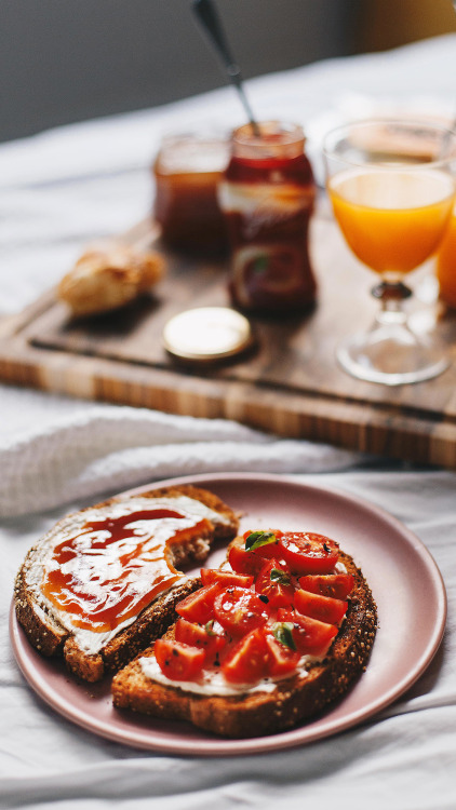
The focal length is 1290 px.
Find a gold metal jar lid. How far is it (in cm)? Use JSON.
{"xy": [206, 334], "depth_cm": 94.5}
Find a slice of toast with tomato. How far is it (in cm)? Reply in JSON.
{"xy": [259, 639], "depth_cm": 62.5}
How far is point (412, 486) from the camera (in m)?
0.807
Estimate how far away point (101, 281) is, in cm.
96.9
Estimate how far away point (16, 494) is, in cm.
80.7
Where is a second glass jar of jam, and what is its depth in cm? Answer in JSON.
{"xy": [270, 218], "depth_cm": 94.4}
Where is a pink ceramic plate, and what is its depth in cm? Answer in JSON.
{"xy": [384, 575], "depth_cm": 71.4}
